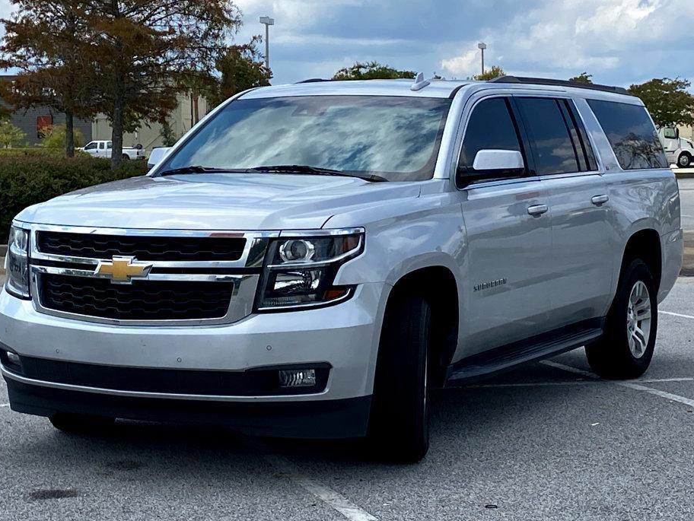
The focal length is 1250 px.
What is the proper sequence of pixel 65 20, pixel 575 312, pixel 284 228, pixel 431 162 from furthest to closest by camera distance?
pixel 65 20 > pixel 575 312 > pixel 431 162 > pixel 284 228

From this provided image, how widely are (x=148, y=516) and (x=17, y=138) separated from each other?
75539 millimetres

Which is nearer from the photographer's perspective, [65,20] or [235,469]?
[235,469]

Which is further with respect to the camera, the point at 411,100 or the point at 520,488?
the point at 411,100

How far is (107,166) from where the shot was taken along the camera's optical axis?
2161 cm

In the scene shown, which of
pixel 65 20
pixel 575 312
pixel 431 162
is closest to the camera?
pixel 431 162

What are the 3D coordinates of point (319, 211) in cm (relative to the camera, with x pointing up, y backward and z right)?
(22, -565, -12)

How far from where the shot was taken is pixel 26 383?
5.91 metres

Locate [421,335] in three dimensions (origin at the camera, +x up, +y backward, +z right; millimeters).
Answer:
(-353, -5908, 355)

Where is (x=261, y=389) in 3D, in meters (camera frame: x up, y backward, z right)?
(-0.56, -5.47, -0.38)

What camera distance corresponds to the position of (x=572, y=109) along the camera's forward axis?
830cm

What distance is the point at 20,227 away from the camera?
238 inches

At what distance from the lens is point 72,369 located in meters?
5.68

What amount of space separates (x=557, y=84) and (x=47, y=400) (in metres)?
4.23

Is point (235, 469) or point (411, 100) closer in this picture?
point (235, 469)

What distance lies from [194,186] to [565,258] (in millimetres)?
2495

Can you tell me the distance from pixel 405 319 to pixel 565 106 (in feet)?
9.59

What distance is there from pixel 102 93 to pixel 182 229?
30.3 m

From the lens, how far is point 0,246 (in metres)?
17.9

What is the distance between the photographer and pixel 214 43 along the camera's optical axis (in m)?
33.3

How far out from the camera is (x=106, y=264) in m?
5.61

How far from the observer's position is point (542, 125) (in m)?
7.88

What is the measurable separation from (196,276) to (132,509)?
1032mm
